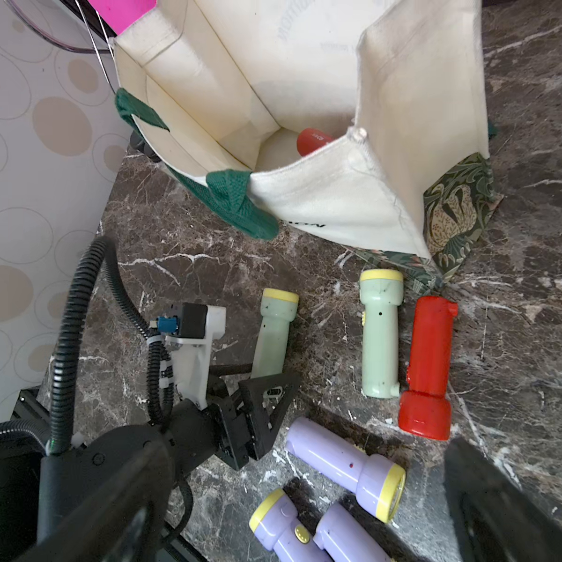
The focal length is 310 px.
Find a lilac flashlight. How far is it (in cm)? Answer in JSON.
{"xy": [371, 476], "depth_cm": 28.7}
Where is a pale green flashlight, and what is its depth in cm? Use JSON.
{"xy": [380, 282], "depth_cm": 32.0}
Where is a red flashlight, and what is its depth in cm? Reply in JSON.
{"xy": [425, 414], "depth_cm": 27.7}
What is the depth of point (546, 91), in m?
0.33
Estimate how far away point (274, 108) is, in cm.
44.5
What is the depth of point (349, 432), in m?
0.34
